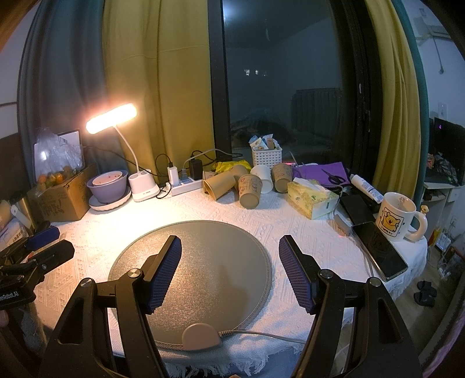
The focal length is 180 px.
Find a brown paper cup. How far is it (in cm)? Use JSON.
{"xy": [249, 184], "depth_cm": 47.8}
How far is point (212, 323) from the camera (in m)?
0.200
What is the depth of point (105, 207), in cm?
48.3
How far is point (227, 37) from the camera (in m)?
0.640
